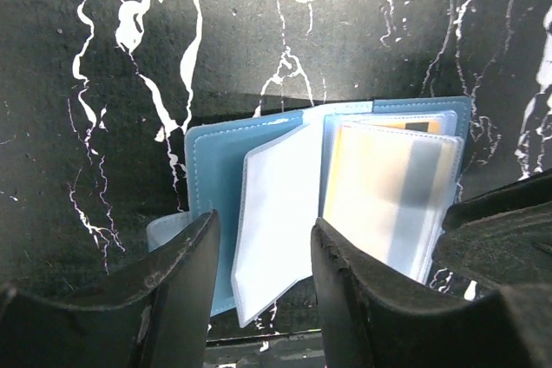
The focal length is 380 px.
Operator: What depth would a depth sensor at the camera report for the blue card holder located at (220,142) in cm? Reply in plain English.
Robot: The depth is 16.4 centimetres.
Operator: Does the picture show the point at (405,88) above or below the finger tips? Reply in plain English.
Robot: In the picture, the point at (405,88) is above the finger tips.
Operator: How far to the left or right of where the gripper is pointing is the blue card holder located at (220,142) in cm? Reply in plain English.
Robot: Looks like 1.9 centimetres to the left.
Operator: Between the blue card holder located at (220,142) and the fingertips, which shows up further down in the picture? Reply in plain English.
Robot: In the picture, the fingertips appear further down.
